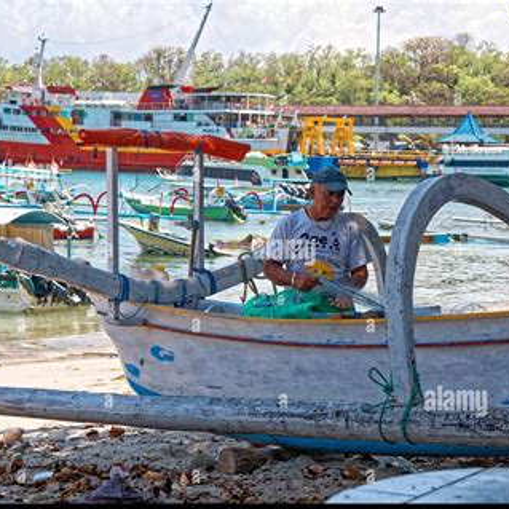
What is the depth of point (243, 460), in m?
8.234
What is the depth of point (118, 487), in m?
6.887
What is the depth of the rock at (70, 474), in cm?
820.3
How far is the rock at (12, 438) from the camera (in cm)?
951.6
